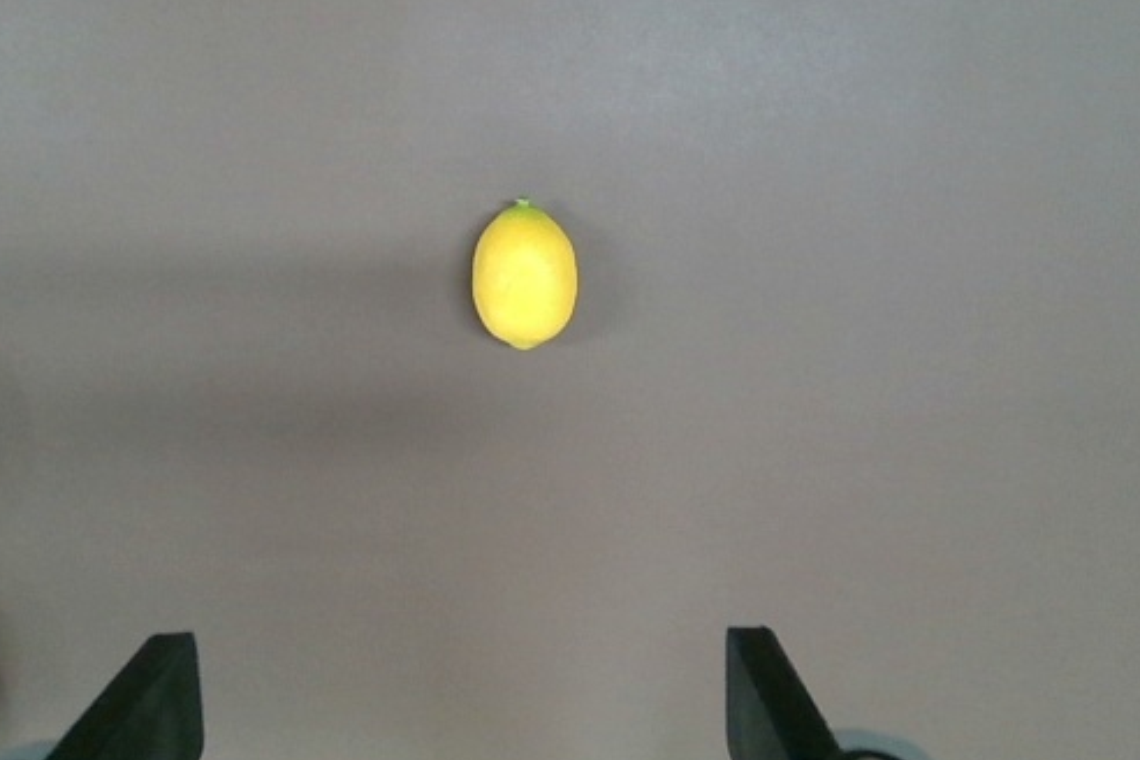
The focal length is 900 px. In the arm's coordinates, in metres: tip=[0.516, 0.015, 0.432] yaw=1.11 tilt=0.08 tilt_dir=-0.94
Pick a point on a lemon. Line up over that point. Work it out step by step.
Lemon: pixel (527, 279)
Going straight down, the gripper lands at: (522, 304)
Error right in the picture: about 0.003 m
Error up in the picture: about 0.016 m
Picture right, in the arm's axes = (cos(yaw), sin(yaw)) = (cos(1.11), sin(1.11)) = (0.445, 0.896)
Picture up, in the arm's axes = (-sin(yaw), cos(yaw)) = (-0.896, 0.445)
Move = error right * picture right + error up * picture up = 0.003 * (0.445, 0.896) + 0.016 * (-0.896, 0.445) = (-0.013, 0.010) m
New position = tip + move = (0.516, 0.015) + (-0.013, 0.010) = (0.503, 0.025) m
Length of the move = sqrt((-0.013)^2 + 0.010^2) = 0.016 m
Lined up already (within 0.02 m)? 0.016 < 0.02, so yes
